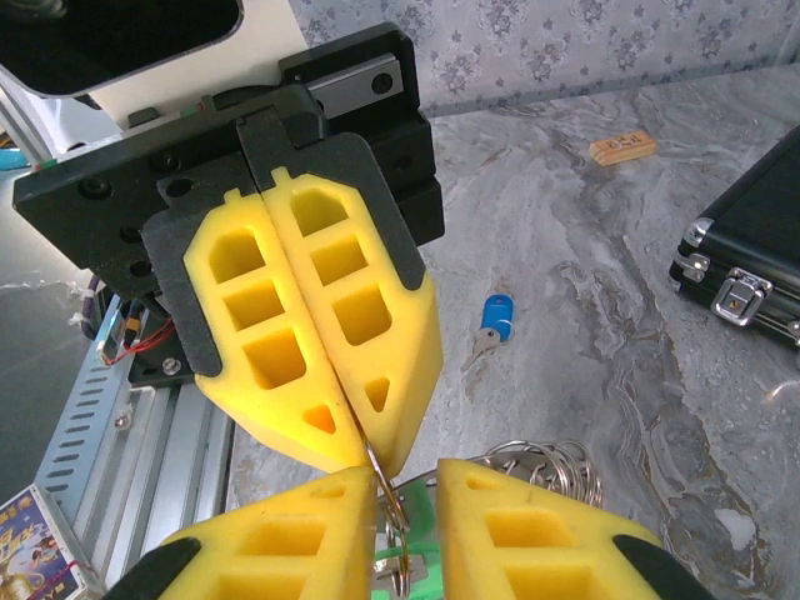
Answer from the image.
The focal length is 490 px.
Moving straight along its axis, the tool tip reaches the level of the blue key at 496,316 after 26.9 centimetres.
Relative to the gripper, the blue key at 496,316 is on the right.
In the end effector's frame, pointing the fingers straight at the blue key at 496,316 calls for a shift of 7.4 centimetres to the right and 10.2 centimetres down.
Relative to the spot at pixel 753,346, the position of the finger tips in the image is lower.
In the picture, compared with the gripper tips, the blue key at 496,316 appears higher.
